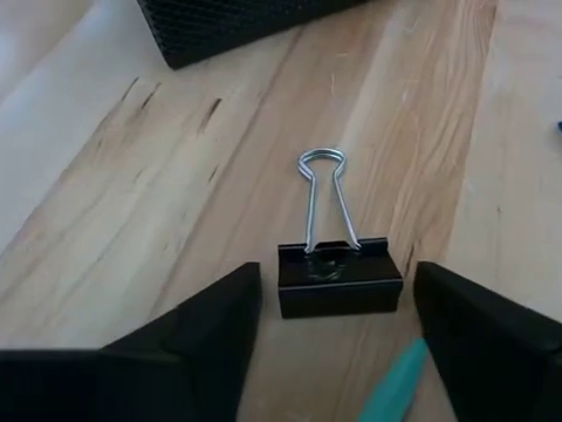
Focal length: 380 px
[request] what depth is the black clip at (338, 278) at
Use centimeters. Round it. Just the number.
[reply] 10
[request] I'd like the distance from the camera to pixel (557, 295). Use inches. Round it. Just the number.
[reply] 4
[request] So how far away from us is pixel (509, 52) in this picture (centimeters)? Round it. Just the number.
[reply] 15
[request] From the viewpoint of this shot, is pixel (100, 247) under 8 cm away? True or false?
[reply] False
